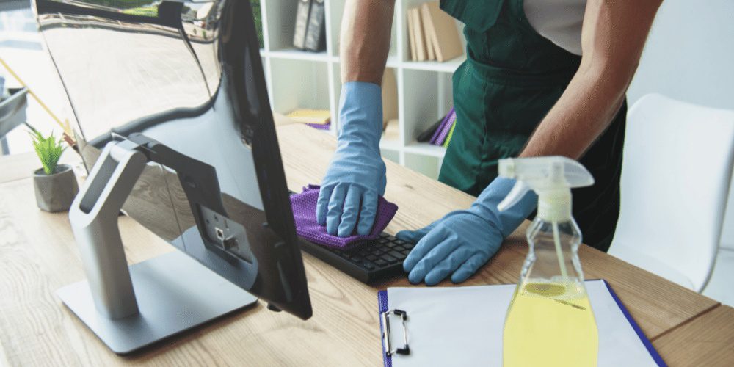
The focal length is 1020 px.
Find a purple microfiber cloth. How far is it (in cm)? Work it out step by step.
Location: (320, 232)
Edges: (293, 216), (387, 224)
Span in the image = √((387 − 293)² + (224 − 216)²) = 94 px
True span ≈ 16.2 cm
Distance = focal length × true span / span in the image = 1020 × 16.2 / 94 = 175.8 cm
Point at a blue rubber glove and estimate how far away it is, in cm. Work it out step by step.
Location: (354, 164)
Edges: (344, 235), (366, 83)
Span in the image = √((366 − 344)² + (235 − 83)²) = 154 px
True span ≈ 28.4 cm
Distance = focal length × true span / span in the image = 1020 × 28.4 / 154 = 188.1 cm
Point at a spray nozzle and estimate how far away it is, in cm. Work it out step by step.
Location: (544, 181)
Edges: (499, 175), (593, 183)
Span in the image = √((593 − 499)² + (183 − 175)²) = 94 px
True span ≈ 10.8 cm
Distance = focal length × true span / span in the image = 1020 × 10.8 / 94 = 117.2 cm
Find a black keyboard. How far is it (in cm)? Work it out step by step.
Location: (365, 257)
Edges: (302, 248), (404, 258)
Span in the image = √((404 − 302)² + (258 − 248)²) = 102 px
True span ≈ 16.6 cm
Distance = focal length × true span / span in the image = 1020 × 16.6 / 102 = 166.0 cm
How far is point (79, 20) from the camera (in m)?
1.46
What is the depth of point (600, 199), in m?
2.07
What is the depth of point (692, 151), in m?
2.21
